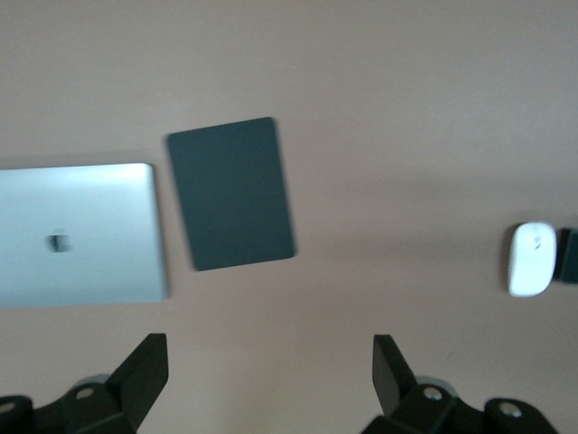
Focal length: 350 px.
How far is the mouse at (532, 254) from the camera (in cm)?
53.9
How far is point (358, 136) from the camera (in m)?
0.497
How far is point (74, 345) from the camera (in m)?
0.559
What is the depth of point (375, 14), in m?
0.467
